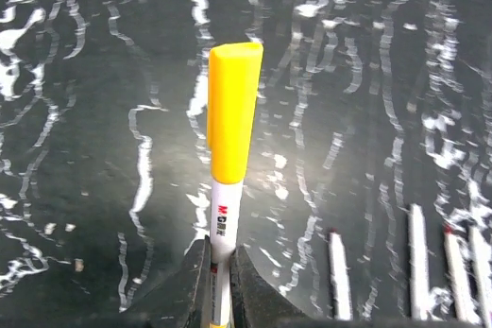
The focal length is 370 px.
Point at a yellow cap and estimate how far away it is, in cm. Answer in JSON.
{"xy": [235, 63], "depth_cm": 8.6}
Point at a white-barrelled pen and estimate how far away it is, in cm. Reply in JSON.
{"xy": [460, 283], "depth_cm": 27.6}
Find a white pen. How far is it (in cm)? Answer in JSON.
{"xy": [419, 278], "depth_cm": 26.8}
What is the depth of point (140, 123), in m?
0.24
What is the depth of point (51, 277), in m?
0.23
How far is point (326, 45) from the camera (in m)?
0.26
